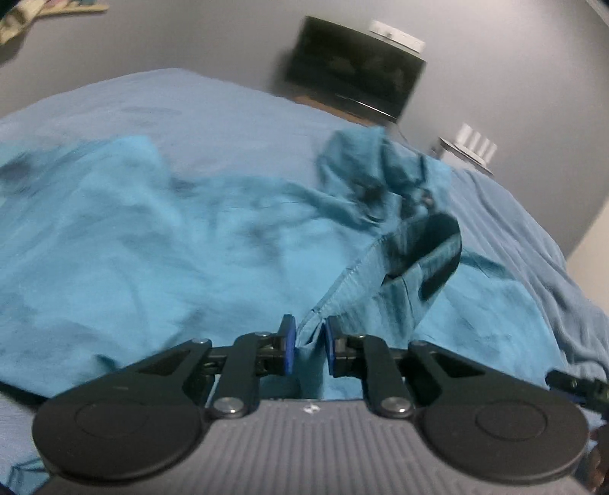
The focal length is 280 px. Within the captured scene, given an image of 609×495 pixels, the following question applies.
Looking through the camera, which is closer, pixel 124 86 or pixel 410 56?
pixel 124 86

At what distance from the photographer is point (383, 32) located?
1.340 metres

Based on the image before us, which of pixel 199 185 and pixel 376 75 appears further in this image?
pixel 376 75

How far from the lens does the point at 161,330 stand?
7.29 inches

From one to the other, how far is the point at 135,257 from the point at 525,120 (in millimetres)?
2266

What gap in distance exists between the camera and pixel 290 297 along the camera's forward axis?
0.912 feet

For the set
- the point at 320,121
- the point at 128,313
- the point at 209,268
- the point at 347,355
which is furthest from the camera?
the point at 320,121

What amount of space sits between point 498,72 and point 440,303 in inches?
75.91

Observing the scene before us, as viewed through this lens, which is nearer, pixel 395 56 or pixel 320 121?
pixel 320 121

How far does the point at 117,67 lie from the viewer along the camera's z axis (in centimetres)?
126.6

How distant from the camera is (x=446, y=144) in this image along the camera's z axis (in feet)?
5.339

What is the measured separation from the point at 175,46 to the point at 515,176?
272.8 cm

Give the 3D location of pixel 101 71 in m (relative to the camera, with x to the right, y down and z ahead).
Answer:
(-1.329, -1.195, 1.156)

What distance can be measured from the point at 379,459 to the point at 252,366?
0.049m

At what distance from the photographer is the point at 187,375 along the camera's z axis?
7.1cm

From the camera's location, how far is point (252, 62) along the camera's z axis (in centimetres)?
158.3

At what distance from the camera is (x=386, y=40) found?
137.3 centimetres

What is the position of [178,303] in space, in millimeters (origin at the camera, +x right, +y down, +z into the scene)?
(-105, 36, 210)

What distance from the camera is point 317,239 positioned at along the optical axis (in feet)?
1.132

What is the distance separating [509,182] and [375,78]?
4.062ft

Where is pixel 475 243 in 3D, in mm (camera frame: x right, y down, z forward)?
(364, -33, 553)

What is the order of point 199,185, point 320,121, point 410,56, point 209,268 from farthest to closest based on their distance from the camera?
point 410,56, point 320,121, point 199,185, point 209,268

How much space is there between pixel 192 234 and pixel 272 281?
9.7cm
